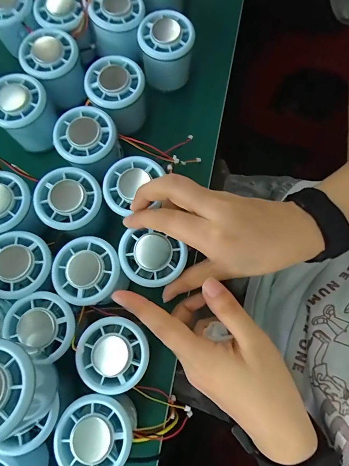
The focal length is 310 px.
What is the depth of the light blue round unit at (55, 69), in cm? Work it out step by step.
Edges: (26, 36), (84, 101)
Real span: about 9.3 cm
Span in pixels = sqrt((84 - 26)^2 + (101 - 36)^2) = 87 px
Distance from the camera = focal length * real span / span in pixels = 310 * 9.3 / 87 = 33.1 cm
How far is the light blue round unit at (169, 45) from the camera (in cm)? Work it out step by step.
Edges: (165, 9), (165, 91)
Real span: about 9.0 cm
Span in pixels = 91 - 9 = 82 px
Distance from the camera = focal length * real span / span in pixels = 310 * 9.0 / 82 = 34.0 cm
